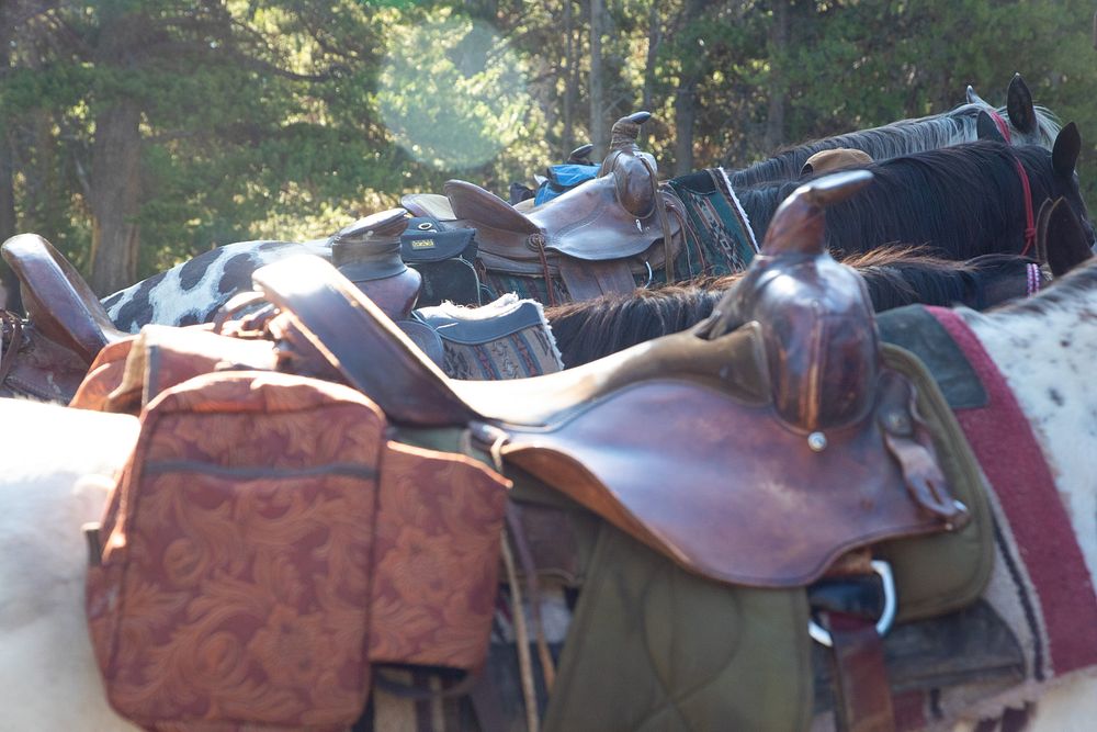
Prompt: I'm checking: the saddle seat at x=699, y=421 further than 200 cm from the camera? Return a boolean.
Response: false

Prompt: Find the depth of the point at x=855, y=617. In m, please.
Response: 1.288 m

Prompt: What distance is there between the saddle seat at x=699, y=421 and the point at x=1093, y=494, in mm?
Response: 330 mm

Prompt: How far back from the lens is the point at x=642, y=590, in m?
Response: 1.283 m

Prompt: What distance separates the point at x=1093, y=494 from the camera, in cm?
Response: 131.8 cm

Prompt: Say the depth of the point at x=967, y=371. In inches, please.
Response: 53.4 in

